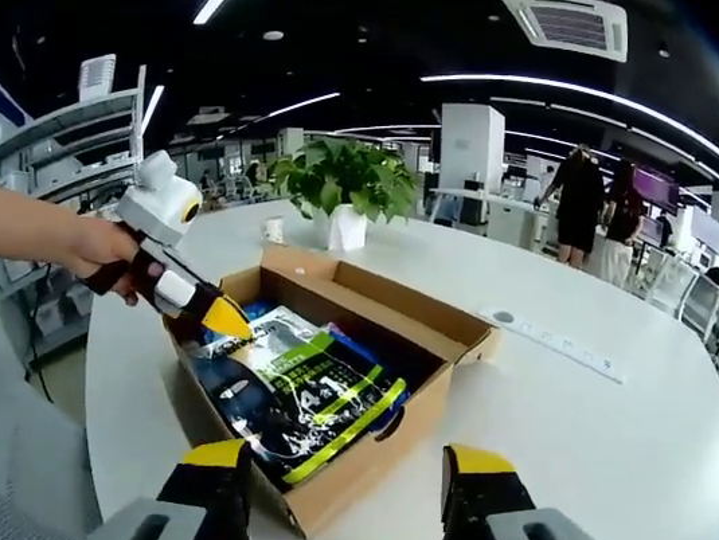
Has pixel (190, 400) got more than 200 mm of space between it and the camera? Answer yes or no. yes
Has pixel (485, 96) got more than 3000 mm of space between it and the camera? Answer yes or no. yes
Has pixel (129, 262) got more than 470 mm of space between it and the camera? Answer yes or no. no
Has pixel (458, 239) got more than 2000 mm of space between it and the camera? Answer yes or no. no
Has pixel (190, 222) got more than 100 mm of space between it and the camera? Answer yes or no. yes
Has pixel (219, 212) got more than 3000 mm of space between it and the camera? Answer yes or no. no
